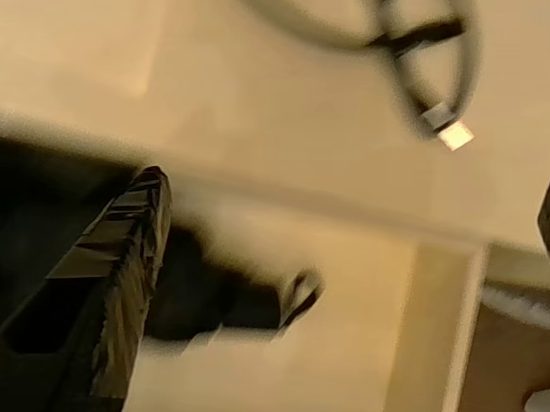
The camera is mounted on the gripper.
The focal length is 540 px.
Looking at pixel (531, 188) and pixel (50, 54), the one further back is pixel (531, 188).
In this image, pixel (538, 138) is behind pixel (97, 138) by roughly 9.9 cm.
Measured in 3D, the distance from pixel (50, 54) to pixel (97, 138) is 3.4 cm.
